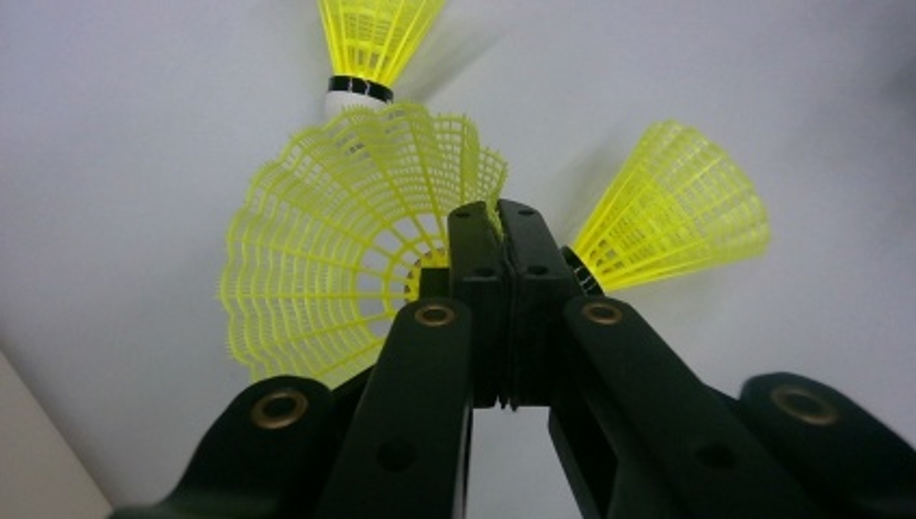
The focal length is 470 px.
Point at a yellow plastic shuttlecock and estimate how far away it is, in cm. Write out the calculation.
Location: (675, 221)
Opposite edges: (646, 135), (680, 274)
Span in pixels = √((680 − 646)² + (274 − 135)²) = 143 px
Actual span ≈ 5.4 cm
Distance = focal length × actual span / span in pixels = 470 × 5.4 / 143 = 17.7 cm
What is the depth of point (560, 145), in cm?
21.9
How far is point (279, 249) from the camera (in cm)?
15.6
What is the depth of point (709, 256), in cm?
16.7
